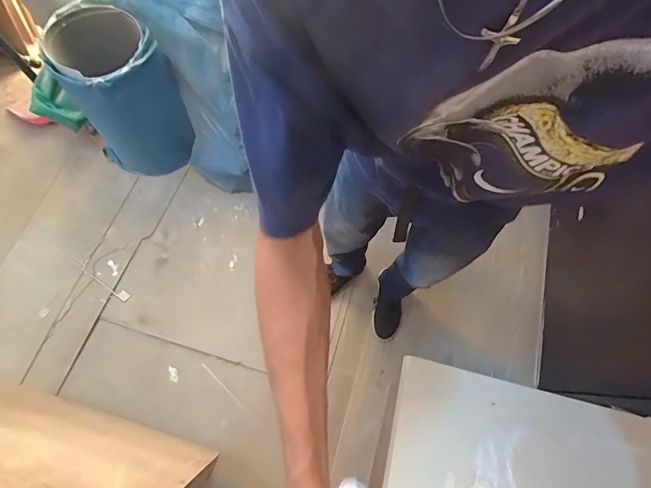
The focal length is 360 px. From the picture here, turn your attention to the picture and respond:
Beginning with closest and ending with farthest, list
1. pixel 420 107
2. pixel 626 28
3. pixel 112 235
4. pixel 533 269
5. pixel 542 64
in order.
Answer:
pixel 626 28
pixel 542 64
pixel 420 107
pixel 112 235
pixel 533 269

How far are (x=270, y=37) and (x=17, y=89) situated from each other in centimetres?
188.1

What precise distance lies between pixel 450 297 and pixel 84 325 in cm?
135.7

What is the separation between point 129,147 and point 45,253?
47.8cm

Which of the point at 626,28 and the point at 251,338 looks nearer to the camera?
the point at 626,28

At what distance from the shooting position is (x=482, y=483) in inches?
12.33

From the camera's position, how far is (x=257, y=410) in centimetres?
120.5

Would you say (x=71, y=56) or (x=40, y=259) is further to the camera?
(x=40, y=259)

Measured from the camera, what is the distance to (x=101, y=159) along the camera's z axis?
1.453m

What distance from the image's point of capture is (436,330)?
1.409 meters

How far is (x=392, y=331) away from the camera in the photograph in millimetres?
1372

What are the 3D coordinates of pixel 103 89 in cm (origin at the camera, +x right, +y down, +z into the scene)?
(-63.2, -44.0, 101.9)

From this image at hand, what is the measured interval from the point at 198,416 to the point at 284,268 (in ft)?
3.457

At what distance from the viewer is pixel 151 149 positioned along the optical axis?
1.301 meters

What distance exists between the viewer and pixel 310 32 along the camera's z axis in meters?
0.218

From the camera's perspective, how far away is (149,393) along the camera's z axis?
4.023 feet

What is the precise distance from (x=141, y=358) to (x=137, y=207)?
1.923 ft

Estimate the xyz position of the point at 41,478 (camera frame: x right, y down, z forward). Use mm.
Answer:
(-460, 379, 591)

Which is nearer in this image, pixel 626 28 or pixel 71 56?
pixel 626 28

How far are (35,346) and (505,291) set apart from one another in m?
1.734

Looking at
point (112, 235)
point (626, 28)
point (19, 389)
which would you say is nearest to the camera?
point (626, 28)

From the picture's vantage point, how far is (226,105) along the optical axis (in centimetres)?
113.7

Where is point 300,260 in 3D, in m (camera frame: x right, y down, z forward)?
(-0.025, 0.016, 0.358)
